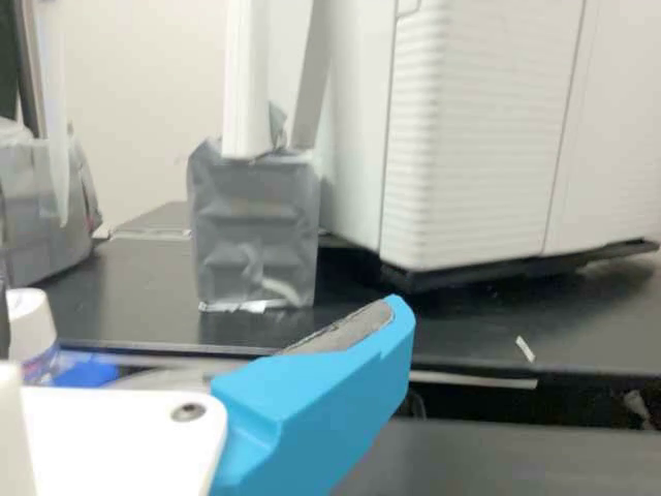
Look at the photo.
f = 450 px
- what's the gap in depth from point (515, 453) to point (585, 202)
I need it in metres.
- approx. 0.183 m
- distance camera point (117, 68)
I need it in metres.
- approx. 1.013 m
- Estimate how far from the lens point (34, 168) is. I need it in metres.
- approx. 0.375 m
